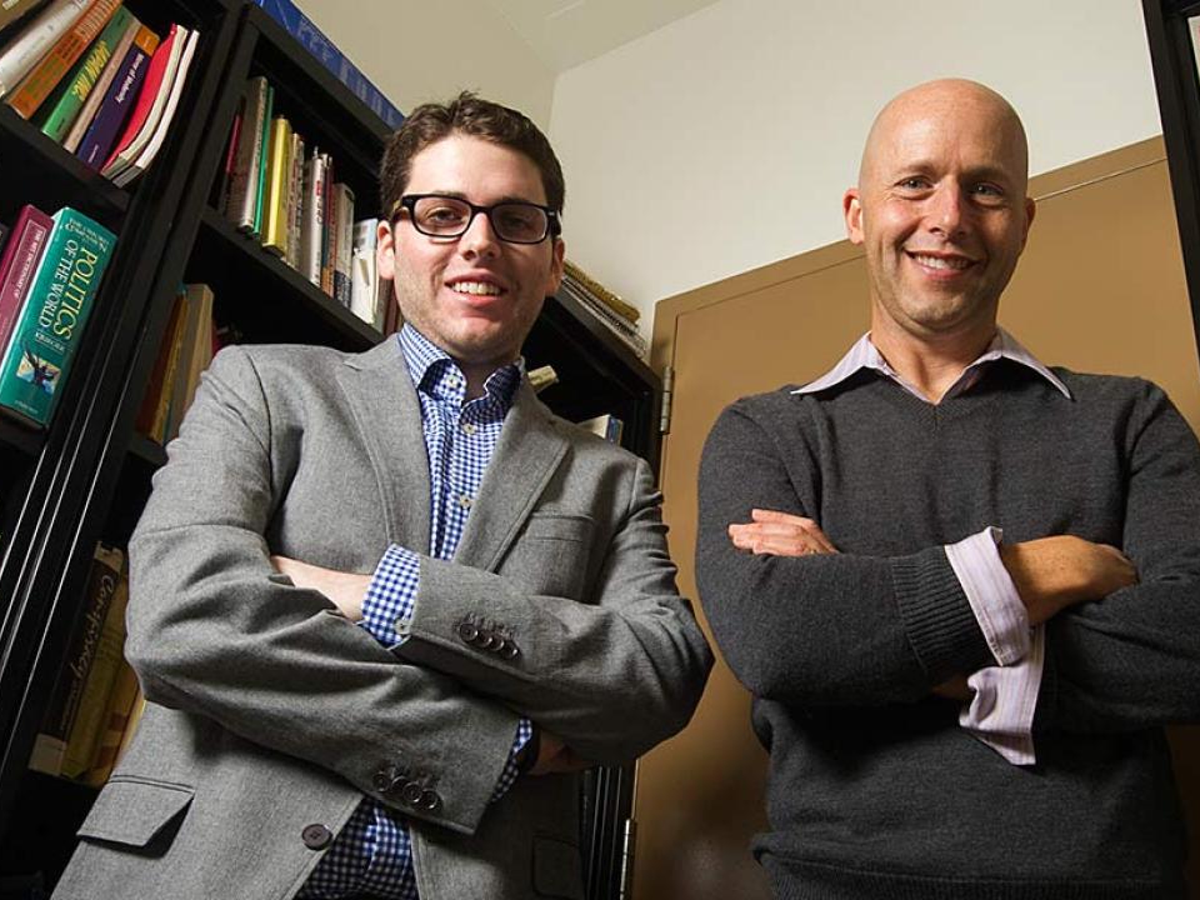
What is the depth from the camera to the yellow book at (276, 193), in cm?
173.3
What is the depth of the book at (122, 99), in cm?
149.9
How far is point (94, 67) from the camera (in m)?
1.46
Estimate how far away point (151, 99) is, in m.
1.50
